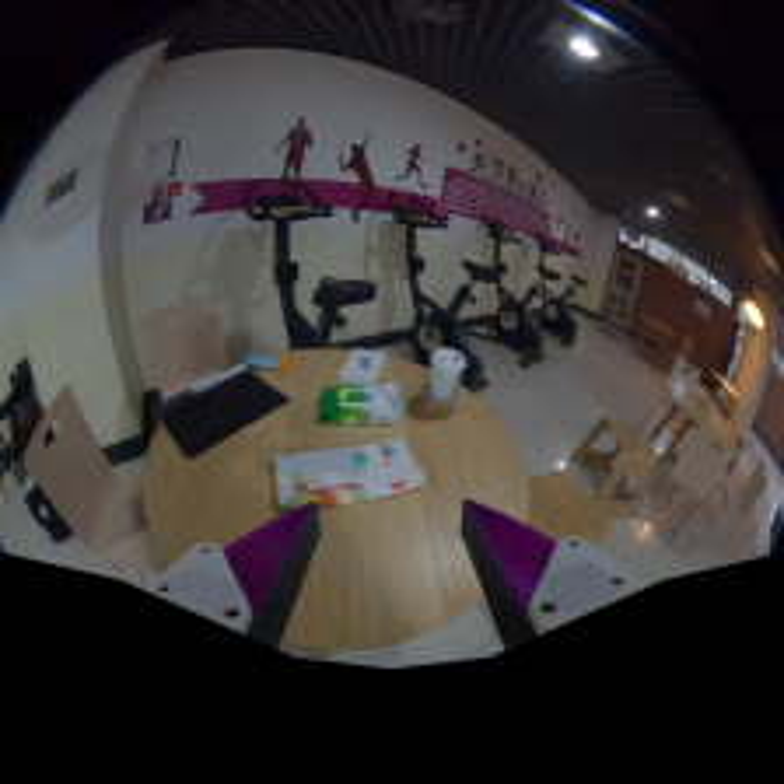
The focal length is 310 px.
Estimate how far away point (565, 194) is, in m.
3.759
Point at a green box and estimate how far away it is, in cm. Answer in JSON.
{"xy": [358, 404], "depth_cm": 74.6}
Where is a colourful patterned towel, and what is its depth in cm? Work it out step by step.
Location: (351, 467)
Edge pixels: (278, 484), (414, 465)
Span in pixels = √((414 - 278)² + (484 - 465)²) = 137 px
Real span ≈ 27.4 cm
Depth = focal length · real span / span in pixels = 310 · 27.4 / 137 = 62.0 cm
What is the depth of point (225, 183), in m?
1.398
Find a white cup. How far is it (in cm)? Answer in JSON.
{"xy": [446, 379], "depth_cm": 77.2}
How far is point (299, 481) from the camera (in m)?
0.551
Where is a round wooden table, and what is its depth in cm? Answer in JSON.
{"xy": [404, 544], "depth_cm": 48.5}
